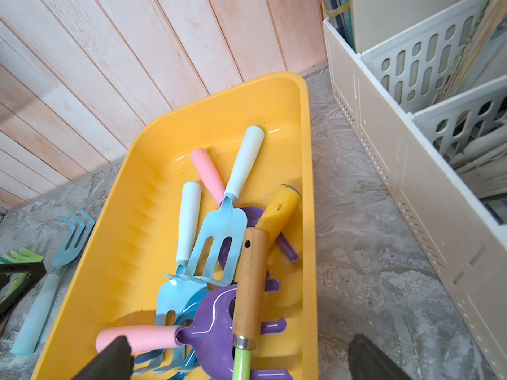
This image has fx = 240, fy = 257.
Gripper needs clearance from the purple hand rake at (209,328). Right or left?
right

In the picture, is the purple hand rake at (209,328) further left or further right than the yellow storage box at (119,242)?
right

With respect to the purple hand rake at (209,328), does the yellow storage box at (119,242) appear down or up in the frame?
up

